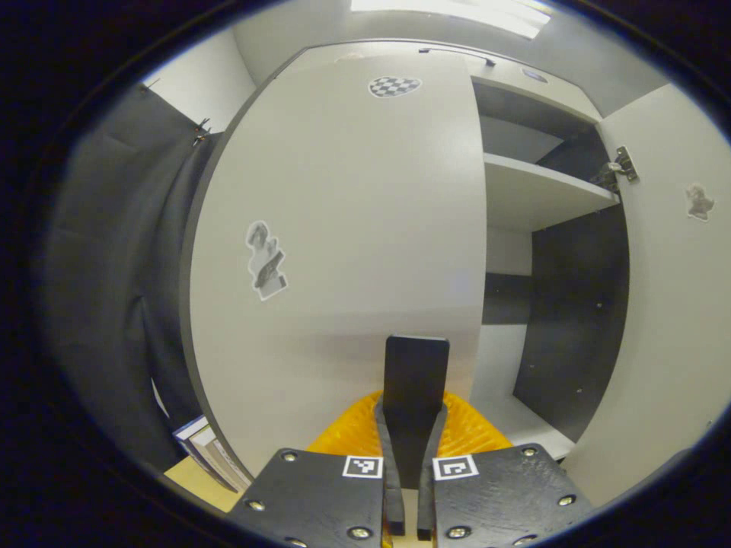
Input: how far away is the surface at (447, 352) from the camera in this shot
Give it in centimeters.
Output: 10.6cm
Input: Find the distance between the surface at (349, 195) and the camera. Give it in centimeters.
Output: 15.7cm
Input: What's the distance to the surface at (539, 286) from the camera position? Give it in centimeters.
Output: 39.2cm
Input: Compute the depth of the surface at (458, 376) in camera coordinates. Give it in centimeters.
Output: 14.3cm
